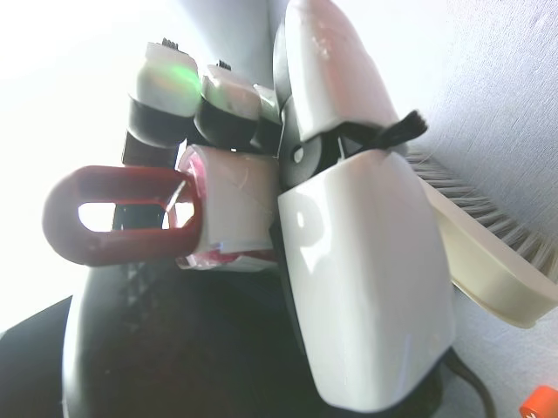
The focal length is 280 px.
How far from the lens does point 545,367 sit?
8.88 inches

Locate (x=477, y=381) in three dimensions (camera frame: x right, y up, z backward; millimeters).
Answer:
(231, -185, -310)

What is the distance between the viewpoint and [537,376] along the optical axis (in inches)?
9.35

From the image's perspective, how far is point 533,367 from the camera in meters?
0.237

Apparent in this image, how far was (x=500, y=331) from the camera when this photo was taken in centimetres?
25.6

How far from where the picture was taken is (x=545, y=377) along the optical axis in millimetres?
231

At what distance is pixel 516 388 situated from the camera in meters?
0.266

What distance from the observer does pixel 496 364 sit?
0.915 ft

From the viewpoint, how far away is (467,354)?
12.37 inches

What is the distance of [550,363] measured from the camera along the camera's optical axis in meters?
0.220
